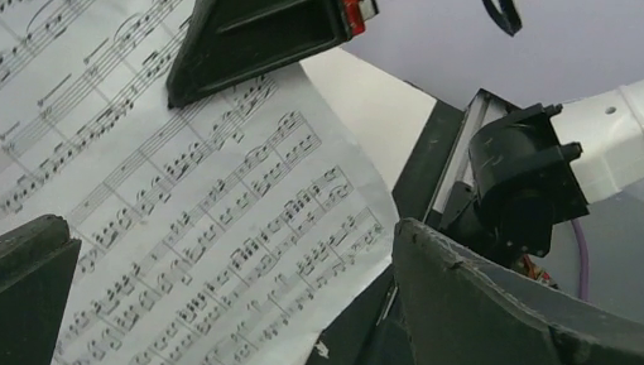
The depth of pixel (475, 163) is 44.6cm.
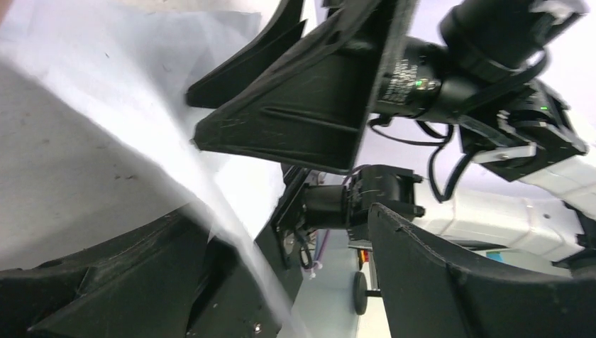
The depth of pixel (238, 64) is 22.4cm.
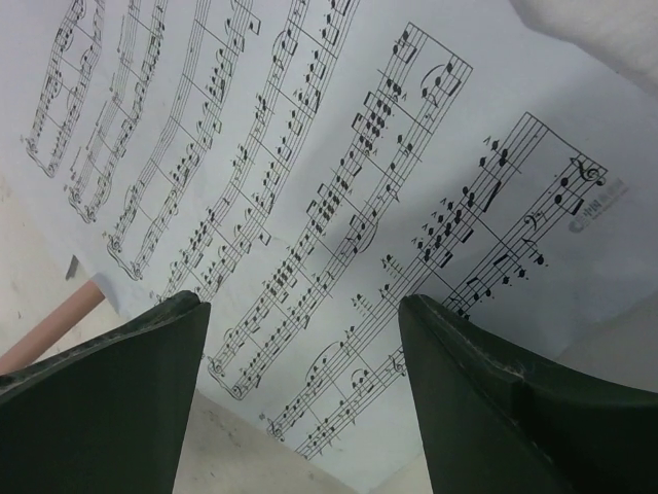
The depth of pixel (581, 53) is 10.5cm.
